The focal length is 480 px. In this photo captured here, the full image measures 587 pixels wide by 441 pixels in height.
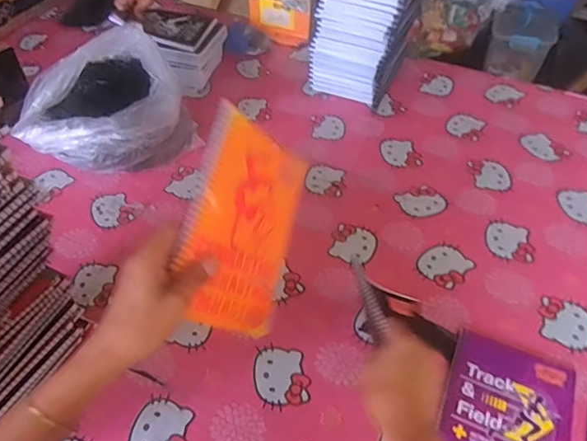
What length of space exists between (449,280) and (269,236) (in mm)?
371

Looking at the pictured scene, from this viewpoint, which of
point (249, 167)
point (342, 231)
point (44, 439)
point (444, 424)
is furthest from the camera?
point (342, 231)

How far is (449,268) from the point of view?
30.63 inches

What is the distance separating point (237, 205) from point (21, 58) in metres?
1.03

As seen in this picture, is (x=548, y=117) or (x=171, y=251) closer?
(x=171, y=251)

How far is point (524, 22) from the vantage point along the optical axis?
7.368 feet

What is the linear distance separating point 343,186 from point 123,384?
0.51 meters

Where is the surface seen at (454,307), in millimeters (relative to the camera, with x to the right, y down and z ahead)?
(237, 132, 726)

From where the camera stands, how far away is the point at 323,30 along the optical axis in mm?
1026

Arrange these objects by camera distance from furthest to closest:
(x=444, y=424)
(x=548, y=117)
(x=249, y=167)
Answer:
(x=548, y=117), (x=444, y=424), (x=249, y=167)

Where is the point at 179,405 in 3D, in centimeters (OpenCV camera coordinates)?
(-15.2, 24.5, 60.8)

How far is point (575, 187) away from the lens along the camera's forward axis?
3.041ft

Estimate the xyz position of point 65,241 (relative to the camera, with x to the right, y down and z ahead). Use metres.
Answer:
(-0.386, 0.036, 0.779)

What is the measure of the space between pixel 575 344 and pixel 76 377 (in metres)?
0.66

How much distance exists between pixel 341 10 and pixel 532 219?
0.54m

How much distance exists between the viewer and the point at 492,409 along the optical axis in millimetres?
617

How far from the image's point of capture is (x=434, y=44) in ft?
7.59

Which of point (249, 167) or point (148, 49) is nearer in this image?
point (249, 167)

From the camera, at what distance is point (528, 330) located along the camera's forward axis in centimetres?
70.9

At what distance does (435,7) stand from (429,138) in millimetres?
1510

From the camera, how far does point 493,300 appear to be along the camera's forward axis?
74.3 cm

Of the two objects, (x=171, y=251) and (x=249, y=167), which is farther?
(x=249, y=167)

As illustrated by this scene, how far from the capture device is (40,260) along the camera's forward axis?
1.553 ft
